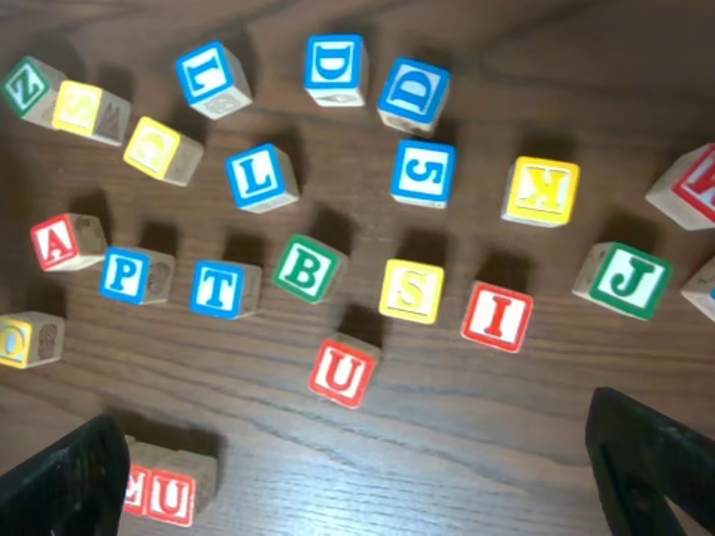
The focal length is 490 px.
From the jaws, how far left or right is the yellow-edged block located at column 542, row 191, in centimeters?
Right: 10.0 cm
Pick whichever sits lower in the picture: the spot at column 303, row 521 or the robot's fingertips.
The spot at column 303, row 521
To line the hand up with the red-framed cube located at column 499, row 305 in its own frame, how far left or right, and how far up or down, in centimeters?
Right: 8.0 cm, down: 5.0 cm
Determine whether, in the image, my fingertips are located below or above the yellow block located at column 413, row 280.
Below
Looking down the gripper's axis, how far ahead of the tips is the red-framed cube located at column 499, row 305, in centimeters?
14.4 cm
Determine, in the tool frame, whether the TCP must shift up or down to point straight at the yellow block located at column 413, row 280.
Down
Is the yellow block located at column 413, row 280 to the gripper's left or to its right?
Right
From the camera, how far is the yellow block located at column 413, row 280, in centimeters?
25.5 cm
